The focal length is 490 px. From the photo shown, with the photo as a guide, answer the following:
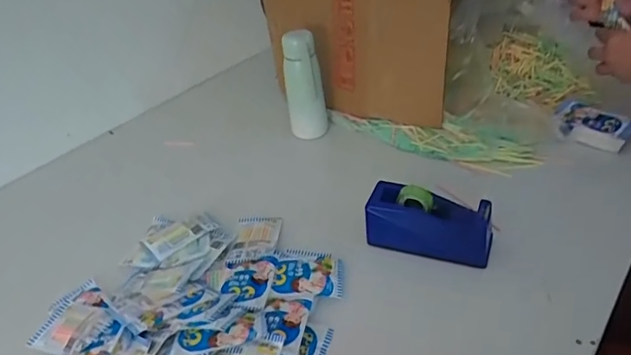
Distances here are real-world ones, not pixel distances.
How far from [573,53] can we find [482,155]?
1.053ft

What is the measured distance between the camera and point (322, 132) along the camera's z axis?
0.863 meters

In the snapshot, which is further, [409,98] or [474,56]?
[409,98]

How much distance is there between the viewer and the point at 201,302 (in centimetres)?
54.2

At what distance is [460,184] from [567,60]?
1.156 ft

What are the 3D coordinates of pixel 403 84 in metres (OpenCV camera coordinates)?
(0.196, -0.207, 1.085)

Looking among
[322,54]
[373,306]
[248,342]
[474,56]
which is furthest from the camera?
[322,54]

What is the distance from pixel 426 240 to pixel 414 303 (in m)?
0.088

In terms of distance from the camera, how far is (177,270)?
1.964 feet

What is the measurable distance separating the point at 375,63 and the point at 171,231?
521 mm

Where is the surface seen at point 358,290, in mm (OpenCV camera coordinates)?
(54, 143, 615)

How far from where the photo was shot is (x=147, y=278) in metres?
0.614

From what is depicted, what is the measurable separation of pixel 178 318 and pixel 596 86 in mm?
716

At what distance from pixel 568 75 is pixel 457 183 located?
1.076 feet

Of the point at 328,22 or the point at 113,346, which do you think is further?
the point at 328,22

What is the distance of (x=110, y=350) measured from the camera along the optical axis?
51.1 centimetres

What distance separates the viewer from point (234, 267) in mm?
610

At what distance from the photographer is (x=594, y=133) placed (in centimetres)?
72.3

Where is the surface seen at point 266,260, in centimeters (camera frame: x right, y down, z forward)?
(-6.2, 10.4, 61.3)

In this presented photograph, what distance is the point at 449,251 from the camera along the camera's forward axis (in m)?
0.580

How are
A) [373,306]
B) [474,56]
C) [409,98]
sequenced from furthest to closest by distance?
[409,98] → [474,56] → [373,306]

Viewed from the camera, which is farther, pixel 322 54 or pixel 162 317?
pixel 322 54

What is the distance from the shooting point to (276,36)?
95.7cm
